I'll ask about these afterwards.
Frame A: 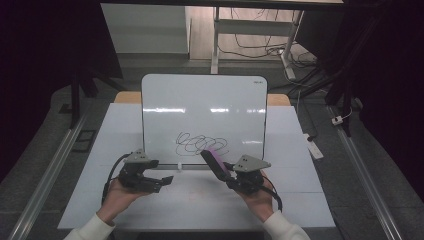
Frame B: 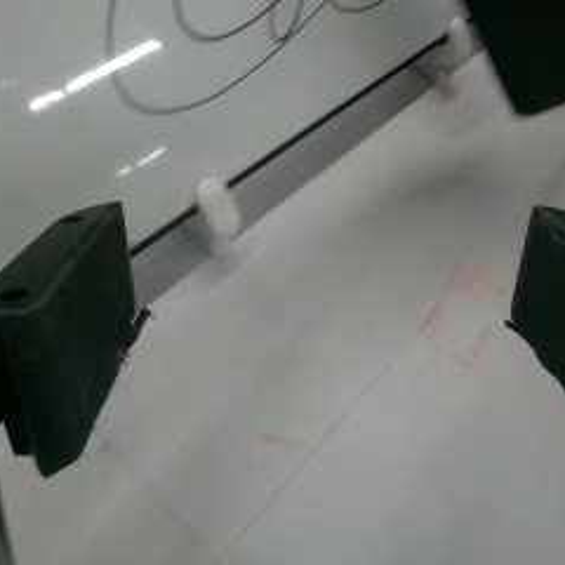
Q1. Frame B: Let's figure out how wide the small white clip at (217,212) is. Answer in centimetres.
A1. 1.5 cm

